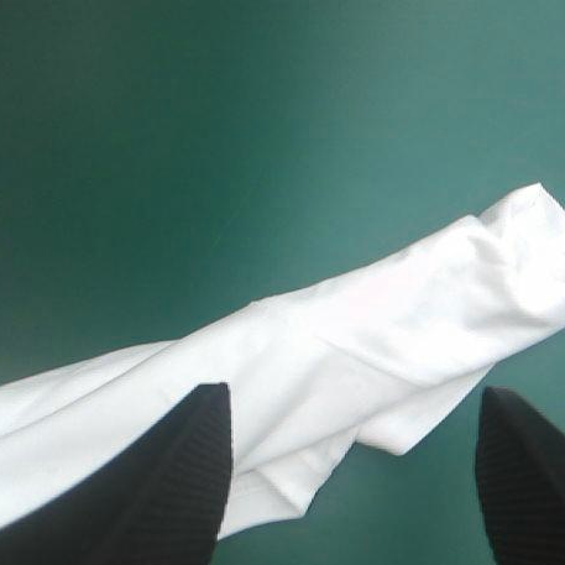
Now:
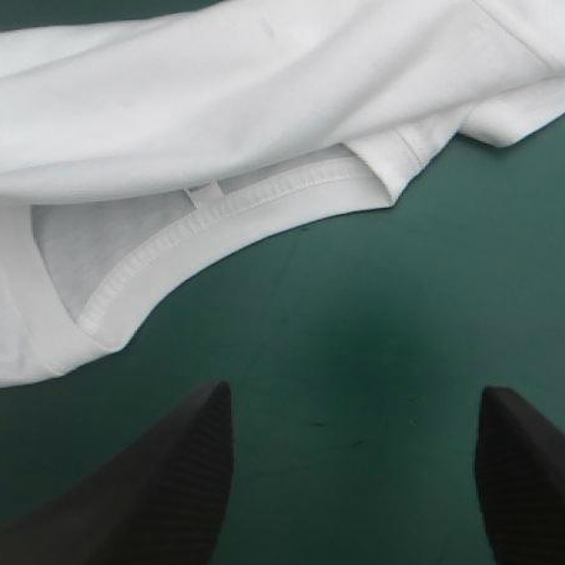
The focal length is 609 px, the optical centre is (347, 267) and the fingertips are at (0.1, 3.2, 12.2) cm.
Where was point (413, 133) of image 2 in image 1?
[311, 455]
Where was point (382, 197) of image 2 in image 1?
[292, 510]
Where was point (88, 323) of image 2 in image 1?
out of view
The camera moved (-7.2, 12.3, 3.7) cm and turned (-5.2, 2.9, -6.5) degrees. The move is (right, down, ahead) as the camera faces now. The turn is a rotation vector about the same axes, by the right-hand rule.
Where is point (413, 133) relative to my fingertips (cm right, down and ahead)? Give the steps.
Same point in image 1: (311, 455)
Lens distortion: small
Without the rotation = (311, 455) rotated by (5.2, -2.9, 6.5) degrees = (264, 390)
Parallax in y = 390 - 133 = 257 px
Pixels from centre = 390 - 267 = 123 px
Depth = (focal length * move down - pixels from centre * move ahead) / parallax = (609 * 12.3 - 123 * 3.7) / 257 = (7490.7 - 455.1) / 257 = 7035.6 / 257 = 27.4 cm
Right of the camera = (x - centre x) * depth / focal length = (413 - 347) * 27.4 / 609 = 3.0 cm
Down from the camera = (y - centre y) * depth / focal length = (133 - 267) * 27.4 / 609 = -6.0 cm
From the fingertips = (right, down, depth) - fingertips = (3.0, -6.0, 27.4) - (0.1, 3.2, 12.2) = (2.9, -9.2, 15.2) cm
Would the fingertips close on that exact spot? no
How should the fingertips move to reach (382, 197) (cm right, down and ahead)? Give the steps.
Same point in image 1: (292, 510)
Lens distortion: small
Without the rotation = (292, 510) rotated by (5.2, -2.9, 6.5) degrees = (239, 440)
Parallax in y = 440 - 197 = 243 px
Pixels from centre = 440 - 267 = 173 px
Depth = (focal length * move down - pixels from centre * move ahead) / parallax = (609 * 12.3 - 173 * 3.7) / 243 = (7490.7 - 640.1) / 243 = 6850.6 / 243 = 28.2 cm
Right of the camera = (x - centre x) * depth / focal length = (382 - 347) * 28.2 / 609 = 1.6 cm
Down from the camera = (y - centre y) * depth / focal length = (197 - 267) * 28.2 / 609 = -3.2 cm
From the fingertips = (right, down, depth) - fingertips = (1.6, -3.2, 28.2) - (0.1, 3.2, 12.2) = (1.5, -6.4, 16.0) cm
Would the fingertips close on that exact spot? no
